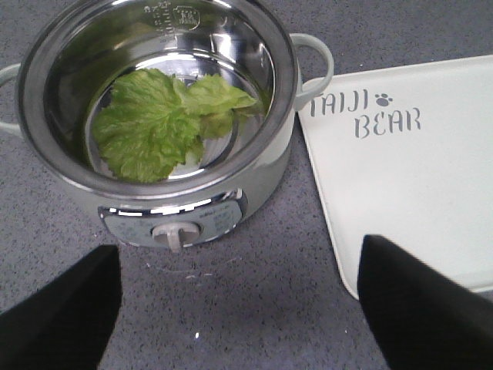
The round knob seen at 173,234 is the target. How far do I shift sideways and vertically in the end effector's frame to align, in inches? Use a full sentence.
In the tool frame, pointing the fingers straight at the round knob seen at 173,234 calls for a shift of 1.9 inches to the left and 3.4 inches down.
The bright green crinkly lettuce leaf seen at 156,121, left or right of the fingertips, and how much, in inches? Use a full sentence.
For the fingers to line up with the bright green crinkly lettuce leaf seen at 156,121, the hand should shift 3.0 inches to the left.
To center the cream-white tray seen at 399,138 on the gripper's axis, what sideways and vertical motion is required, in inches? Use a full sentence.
Aligning the claw with the cream-white tray seen at 399,138 in the gripper's frame takes 7.5 inches to the right and 2.2 inches down.
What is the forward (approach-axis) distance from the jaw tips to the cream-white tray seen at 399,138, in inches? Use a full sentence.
In the pointing direction, the distance still to close between the jaws and the cream-white tray seen at 399,138 is 12.6 inches.
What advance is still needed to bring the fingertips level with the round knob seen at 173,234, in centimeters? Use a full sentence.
The fingertips would come level with the round knob seen at 173,234 after a forward move of 16.0 centimeters.
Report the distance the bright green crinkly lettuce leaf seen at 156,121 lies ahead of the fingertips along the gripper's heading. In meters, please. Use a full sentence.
Depth-wise, along the approach, the bright green crinkly lettuce leaf seen at 156,121 lies in front of the fingers by 0.272 meters.
